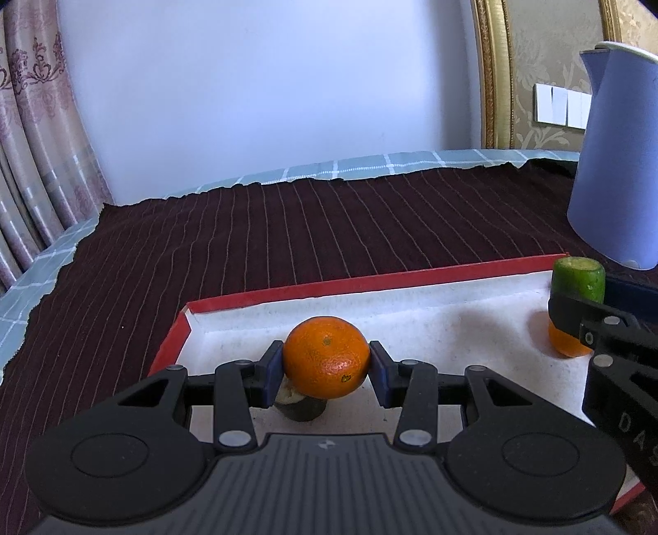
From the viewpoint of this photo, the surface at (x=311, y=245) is 320 mm away.
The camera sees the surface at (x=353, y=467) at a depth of 52 mm.
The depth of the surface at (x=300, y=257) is 306 mm.
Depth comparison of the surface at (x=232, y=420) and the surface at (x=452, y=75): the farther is the surface at (x=452, y=75).
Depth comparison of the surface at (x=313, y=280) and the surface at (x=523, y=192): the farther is the surface at (x=523, y=192).
